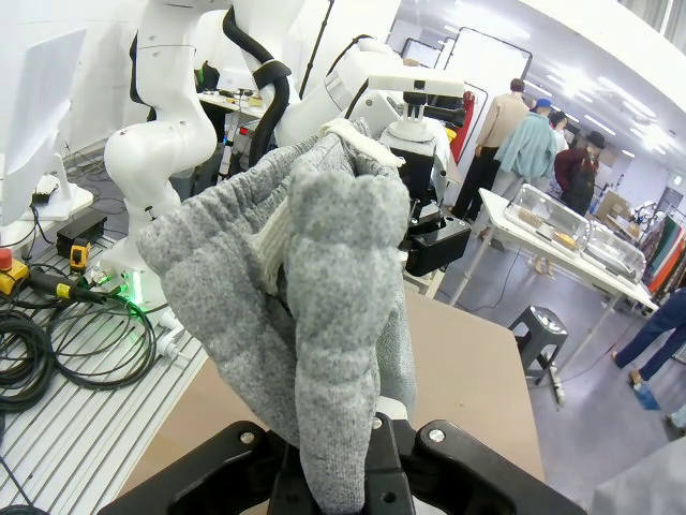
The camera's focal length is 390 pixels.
How far off is the bunched waistband @ 323,279 from whoever took this picture? -> I'd say 7cm.
How far off is the point at 466,364 from whoever took this picture? -> I'd say 74cm.
How far off is the point at 508,81 from whoever took this picture? -> I'd say 384cm.
How far off is the point at 600,138 from whoever took this picture? -> I'd say 319cm.
How far off is the point at 610,279 from whoever took this picture? -> I'd say 169cm.
How far off is the point at 597,278 from whoever took this picture? -> I'd say 168cm.
